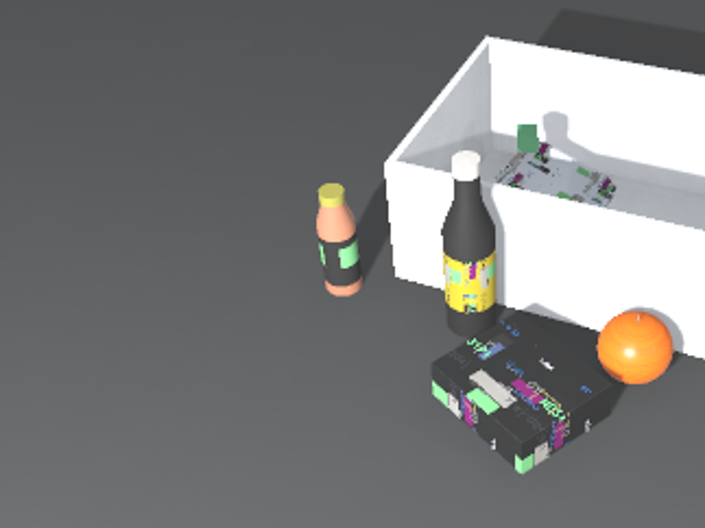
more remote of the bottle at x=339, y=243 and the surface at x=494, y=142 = surface at x=494, y=142
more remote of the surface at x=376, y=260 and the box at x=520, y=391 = surface at x=376, y=260
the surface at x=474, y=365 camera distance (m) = 1.20
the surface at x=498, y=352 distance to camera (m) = 1.22
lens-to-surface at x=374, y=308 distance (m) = 1.36
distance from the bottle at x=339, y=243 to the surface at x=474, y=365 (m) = 0.24
